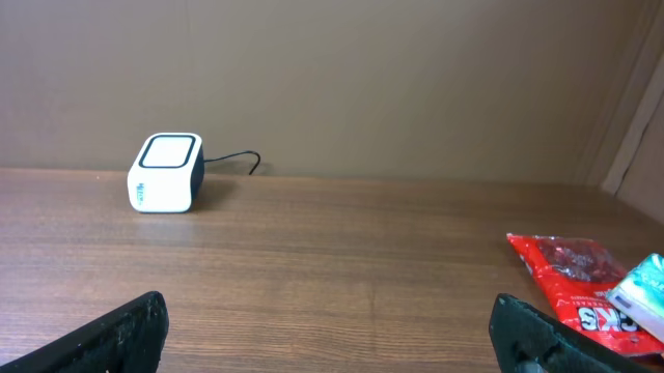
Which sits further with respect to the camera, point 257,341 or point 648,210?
point 648,210

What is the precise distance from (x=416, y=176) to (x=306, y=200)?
238mm

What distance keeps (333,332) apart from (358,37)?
0.450 metres

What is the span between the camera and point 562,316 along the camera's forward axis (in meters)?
0.323

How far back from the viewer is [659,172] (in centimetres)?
56.2

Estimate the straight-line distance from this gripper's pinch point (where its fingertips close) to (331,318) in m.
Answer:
0.253

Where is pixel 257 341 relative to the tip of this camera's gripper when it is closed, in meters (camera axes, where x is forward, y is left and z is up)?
(0.206, 0.064, -0.105)

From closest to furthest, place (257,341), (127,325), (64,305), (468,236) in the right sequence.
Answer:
(127,325)
(257,341)
(64,305)
(468,236)

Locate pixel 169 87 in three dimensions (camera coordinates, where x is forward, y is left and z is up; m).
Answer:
(0.582, 0.277, 0.171)

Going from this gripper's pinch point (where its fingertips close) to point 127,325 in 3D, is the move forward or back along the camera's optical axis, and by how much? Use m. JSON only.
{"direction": "back", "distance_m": 0.019}

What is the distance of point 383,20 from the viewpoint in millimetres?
539

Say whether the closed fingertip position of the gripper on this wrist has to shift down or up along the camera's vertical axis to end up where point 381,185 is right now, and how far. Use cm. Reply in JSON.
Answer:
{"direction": "up", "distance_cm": 3.4}

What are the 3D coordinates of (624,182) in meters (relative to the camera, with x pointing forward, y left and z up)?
(0.621, -0.550, 0.005)

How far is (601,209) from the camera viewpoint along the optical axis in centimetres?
56.0

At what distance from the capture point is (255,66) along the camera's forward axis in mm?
568

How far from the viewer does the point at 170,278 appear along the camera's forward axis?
37.1 cm

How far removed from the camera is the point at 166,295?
34.6cm

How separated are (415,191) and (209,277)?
0.374 meters

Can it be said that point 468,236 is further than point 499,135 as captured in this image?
No

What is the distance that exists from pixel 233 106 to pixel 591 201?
0.655 m

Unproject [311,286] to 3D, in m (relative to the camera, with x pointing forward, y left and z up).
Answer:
(0.369, 0.019, -0.111)

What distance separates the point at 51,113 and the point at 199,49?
0.304 metres

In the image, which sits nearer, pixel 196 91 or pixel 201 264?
pixel 201 264

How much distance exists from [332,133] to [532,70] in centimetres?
36.2

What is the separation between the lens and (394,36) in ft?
1.805

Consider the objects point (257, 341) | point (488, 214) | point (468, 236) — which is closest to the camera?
point (257, 341)

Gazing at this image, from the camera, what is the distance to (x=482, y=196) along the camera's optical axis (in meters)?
0.590
